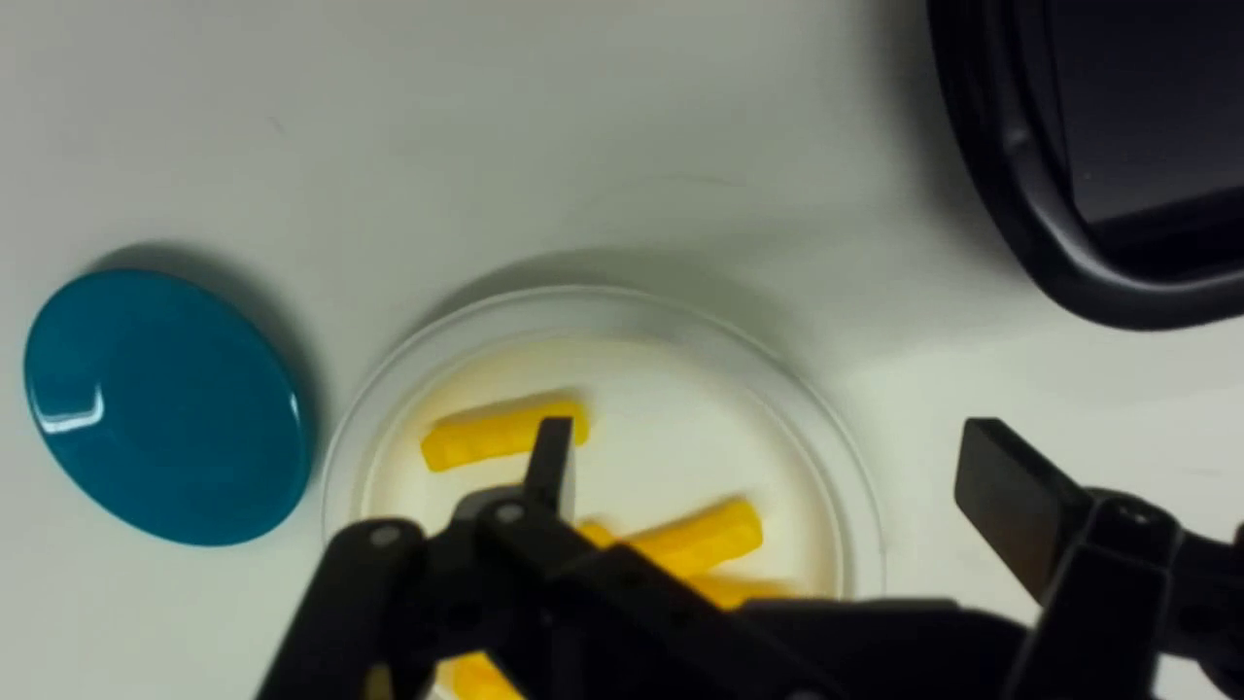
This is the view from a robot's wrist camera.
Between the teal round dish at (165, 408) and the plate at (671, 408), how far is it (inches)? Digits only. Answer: 6.6
